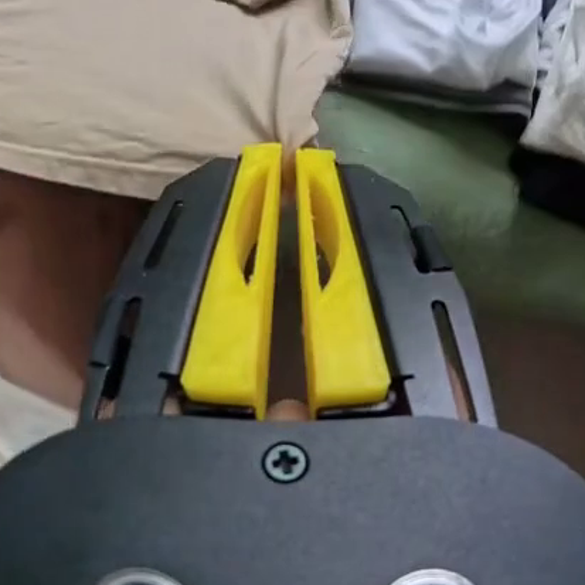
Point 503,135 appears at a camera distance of 292 millimetres.
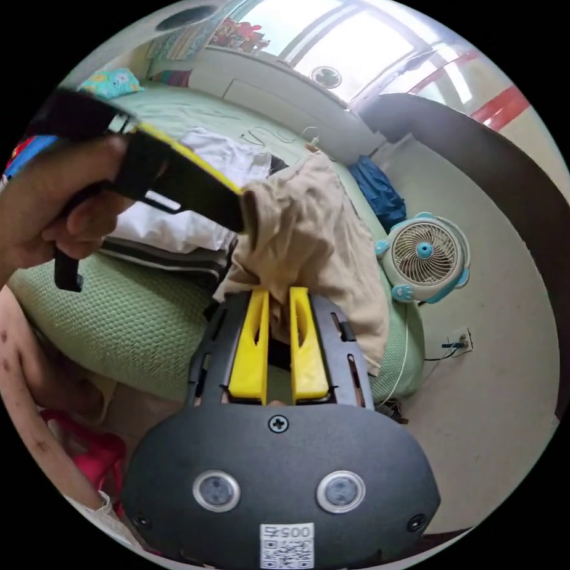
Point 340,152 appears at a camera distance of 1052 millimetres.
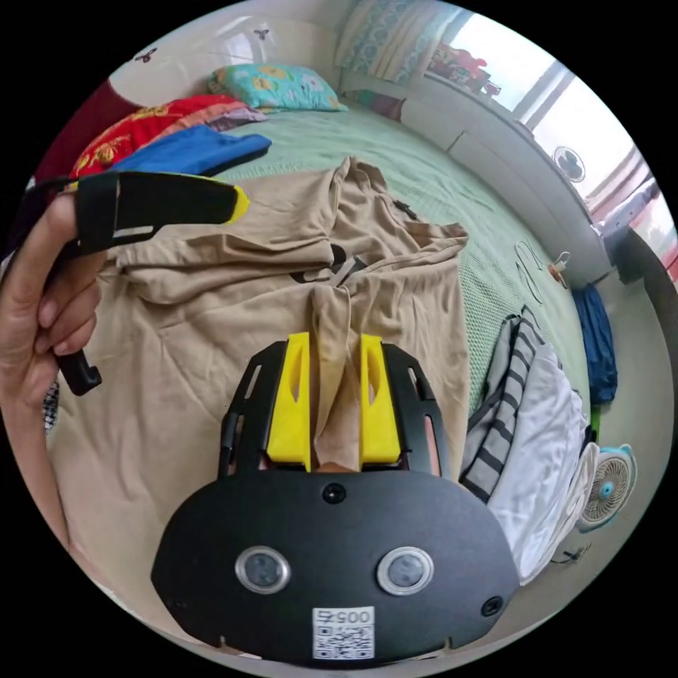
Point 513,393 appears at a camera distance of 152 millimetres.
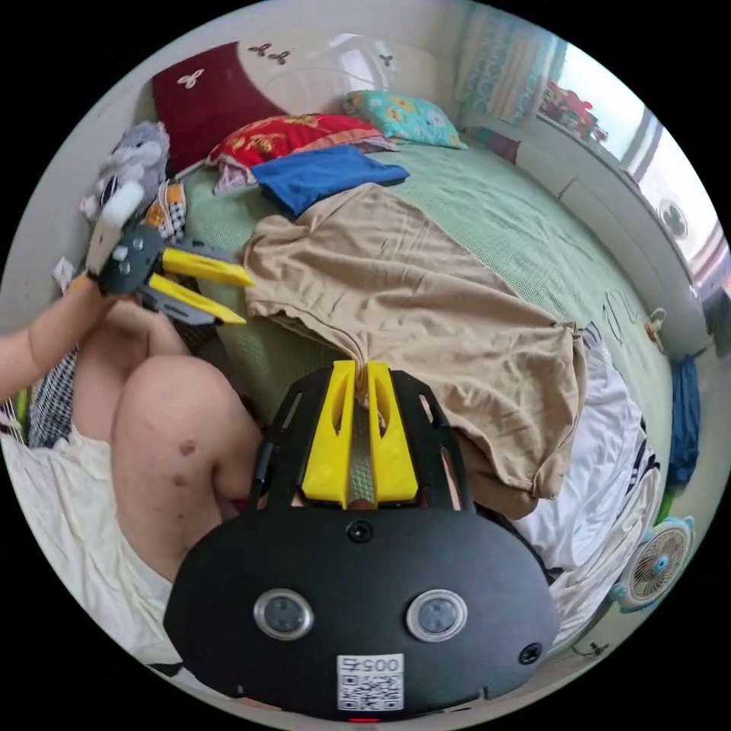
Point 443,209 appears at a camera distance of 326 millimetres.
